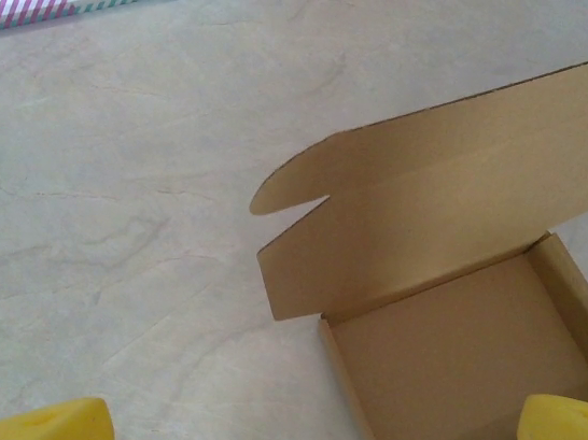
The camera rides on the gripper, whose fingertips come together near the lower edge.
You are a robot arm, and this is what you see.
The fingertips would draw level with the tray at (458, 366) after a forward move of 20 cm.
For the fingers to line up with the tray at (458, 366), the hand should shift 12 cm to the right.
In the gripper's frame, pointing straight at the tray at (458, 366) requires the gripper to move down.
